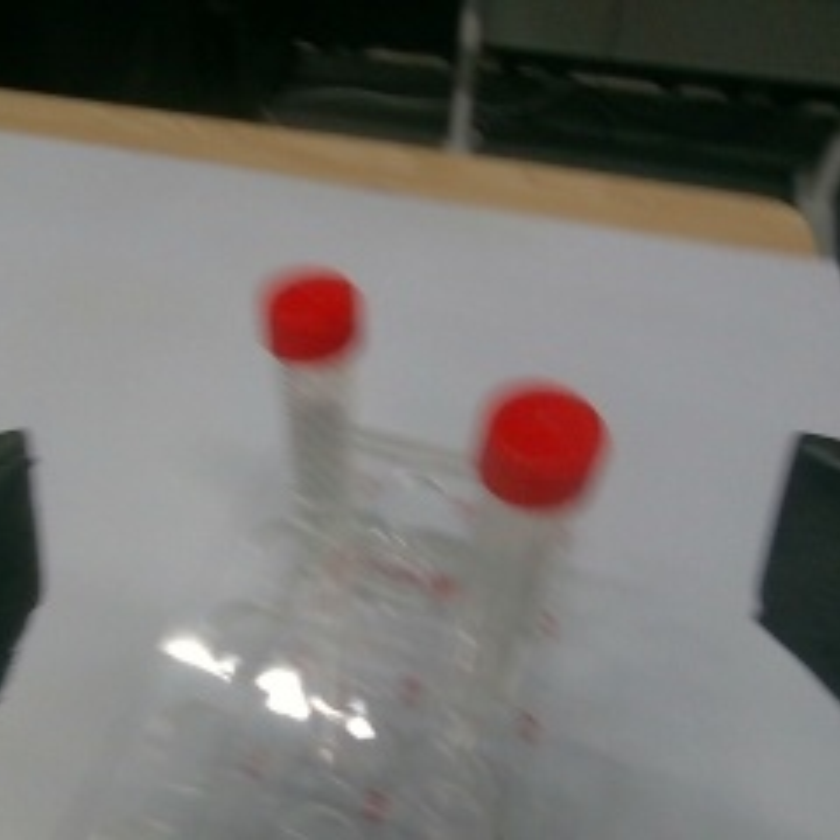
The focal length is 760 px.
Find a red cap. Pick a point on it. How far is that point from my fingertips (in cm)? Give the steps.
Where the fingertips would meet: at (381, 463), depth: about 11.2 cm
Red cap: at (547, 428), depth: about 12.7 cm
Forward = object depth - fingertip depth = 12.7 - 11.2 = 1.5 cm
Right of the fingertips: about 2.9 cm
Down from the fingertips: about -0.5 cm
Straight-line distance = sqrt(forward^2 + right^2 + down^2) = sqrt(1.5^2 + 2.9^2 + (-0.5)^2) = 3.3 cm
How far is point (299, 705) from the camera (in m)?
0.223
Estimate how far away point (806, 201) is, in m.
1.501
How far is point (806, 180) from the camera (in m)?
1.584
